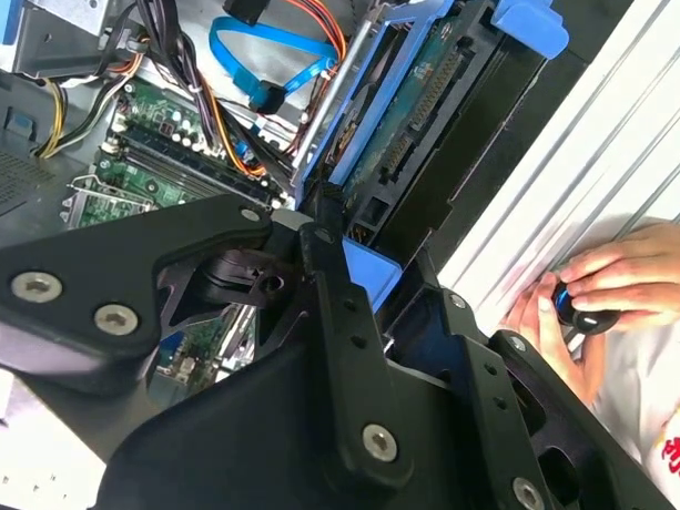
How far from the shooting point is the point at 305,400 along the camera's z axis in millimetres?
73

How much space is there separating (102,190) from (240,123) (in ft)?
0.52

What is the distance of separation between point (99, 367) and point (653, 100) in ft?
1.57

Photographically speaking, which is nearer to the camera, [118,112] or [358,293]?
[358,293]

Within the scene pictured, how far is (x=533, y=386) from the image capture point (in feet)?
0.35

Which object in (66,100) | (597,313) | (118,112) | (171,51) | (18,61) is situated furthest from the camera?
(597,313)

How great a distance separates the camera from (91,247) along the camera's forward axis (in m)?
0.07

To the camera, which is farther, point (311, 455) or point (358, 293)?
point (358, 293)

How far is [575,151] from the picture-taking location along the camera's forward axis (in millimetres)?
409

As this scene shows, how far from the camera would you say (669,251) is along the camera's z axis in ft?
1.32

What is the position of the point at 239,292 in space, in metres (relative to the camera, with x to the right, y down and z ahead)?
(-0.024, 0.009, 0.107)

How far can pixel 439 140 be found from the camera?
119mm

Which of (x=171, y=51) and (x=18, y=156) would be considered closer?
(x=171, y=51)

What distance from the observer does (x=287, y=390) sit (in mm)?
73

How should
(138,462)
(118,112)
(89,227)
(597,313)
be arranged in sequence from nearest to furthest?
(138,462) → (89,227) → (118,112) → (597,313)

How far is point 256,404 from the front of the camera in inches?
2.67

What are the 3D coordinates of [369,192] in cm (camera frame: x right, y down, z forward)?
(0.9, -1.8, 12.9)

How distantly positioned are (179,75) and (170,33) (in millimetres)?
42

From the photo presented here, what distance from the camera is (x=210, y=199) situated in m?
0.11

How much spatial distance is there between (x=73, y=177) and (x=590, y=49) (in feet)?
1.26

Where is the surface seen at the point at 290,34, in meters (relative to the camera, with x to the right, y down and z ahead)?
(-0.030, -0.131, 0.259)

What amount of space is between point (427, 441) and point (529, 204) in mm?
403

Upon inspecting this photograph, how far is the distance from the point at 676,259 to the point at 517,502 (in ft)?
1.42
